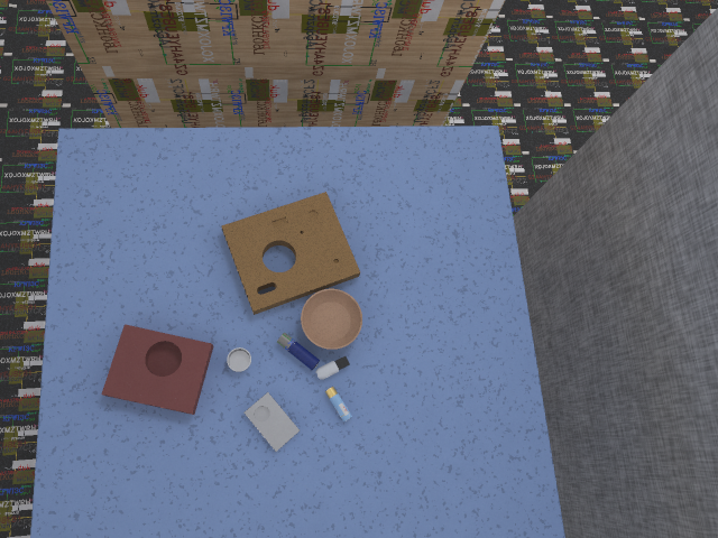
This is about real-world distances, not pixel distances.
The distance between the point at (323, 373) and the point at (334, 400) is 4.0 centimetres.
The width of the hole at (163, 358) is 4.9 centimetres.
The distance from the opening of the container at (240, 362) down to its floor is 1.1 centimetres.
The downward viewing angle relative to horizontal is 71 deg.
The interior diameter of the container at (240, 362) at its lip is 3.0 centimetres.
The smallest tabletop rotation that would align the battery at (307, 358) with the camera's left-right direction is 37 deg.
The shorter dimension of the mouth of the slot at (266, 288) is 1.2 centimetres.
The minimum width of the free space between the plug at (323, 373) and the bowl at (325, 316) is 1.4 centimetres.
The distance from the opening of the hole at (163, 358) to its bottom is 1.9 centimetres.
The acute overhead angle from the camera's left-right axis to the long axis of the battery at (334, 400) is 57 deg.
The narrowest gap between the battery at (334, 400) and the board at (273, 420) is 5.7 centimetres.
